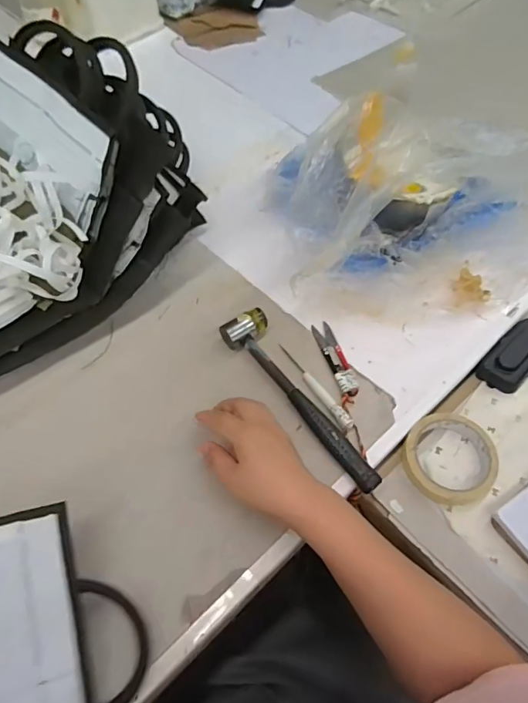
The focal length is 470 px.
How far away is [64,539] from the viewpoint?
0.371 m

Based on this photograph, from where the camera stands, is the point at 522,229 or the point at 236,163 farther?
the point at 236,163

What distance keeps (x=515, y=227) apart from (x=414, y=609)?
1.630 feet

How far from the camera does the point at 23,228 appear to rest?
0.487m

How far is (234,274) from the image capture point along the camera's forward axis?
0.604m

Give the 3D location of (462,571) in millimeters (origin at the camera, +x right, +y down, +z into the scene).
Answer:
(190, 211, 415)

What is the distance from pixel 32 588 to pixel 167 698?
0.202 meters

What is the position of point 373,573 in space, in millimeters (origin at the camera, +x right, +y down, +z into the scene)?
(85, 173, 342)

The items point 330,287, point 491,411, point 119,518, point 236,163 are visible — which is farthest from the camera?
point 236,163

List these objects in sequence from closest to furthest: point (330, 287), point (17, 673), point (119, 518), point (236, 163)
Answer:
point (17, 673) < point (119, 518) < point (330, 287) < point (236, 163)

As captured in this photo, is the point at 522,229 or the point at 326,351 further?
the point at 522,229

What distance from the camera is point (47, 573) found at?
0.358 meters

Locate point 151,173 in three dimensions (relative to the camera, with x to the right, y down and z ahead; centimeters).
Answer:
(-11.2, -17.9, 50.8)

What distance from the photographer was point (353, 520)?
1.198ft

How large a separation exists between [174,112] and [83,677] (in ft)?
2.413

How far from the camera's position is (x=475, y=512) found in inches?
17.54

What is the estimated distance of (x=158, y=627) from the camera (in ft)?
1.219

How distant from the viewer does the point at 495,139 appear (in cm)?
46.7

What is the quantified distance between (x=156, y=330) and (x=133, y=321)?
29 millimetres

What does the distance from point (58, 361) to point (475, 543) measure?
1.572 ft

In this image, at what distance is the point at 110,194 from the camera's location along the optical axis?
1.662 ft

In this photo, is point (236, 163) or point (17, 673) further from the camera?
point (236, 163)

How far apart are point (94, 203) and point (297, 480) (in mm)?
343
